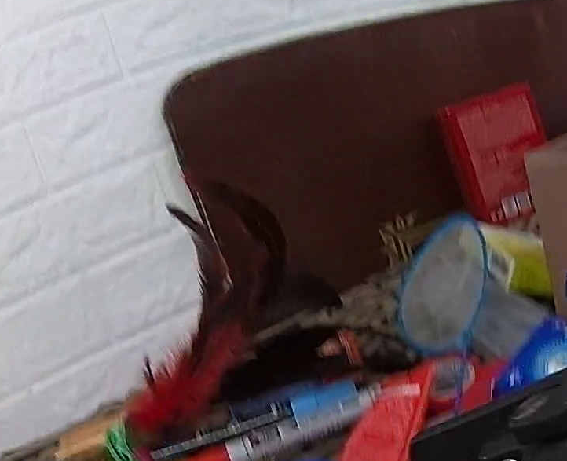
1. Please report the distance between the lens and the spot at (244, 58).
0.51 m
2. So how far away from us is the spot at (530, 60) in this picture?
0.63 m
3. Give the depth of the spot at (433, 131) relative to the camera.
0.58 m
4. Which is more close to camera, the spot at (551, 287) or the spot at (97, 260)?
the spot at (551, 287)
5. Checking: how far is the spot at (551, 287) from the spot at (97, 260)?
0.35 m
